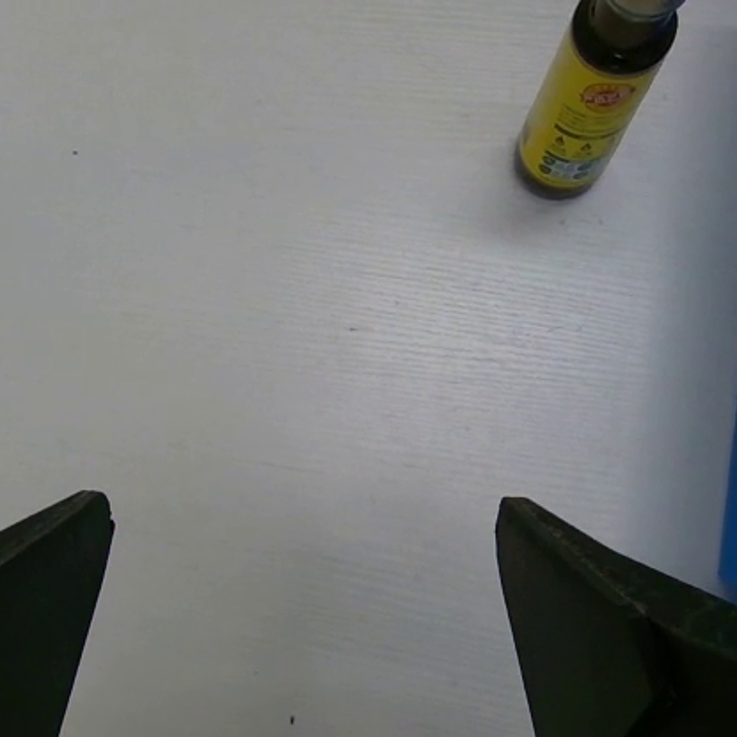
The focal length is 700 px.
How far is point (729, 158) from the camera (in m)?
0.34
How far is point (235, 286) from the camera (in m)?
0.36
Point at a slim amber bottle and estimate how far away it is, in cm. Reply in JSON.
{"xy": [618, 39], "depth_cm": 23.7}
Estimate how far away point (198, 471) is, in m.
0.35
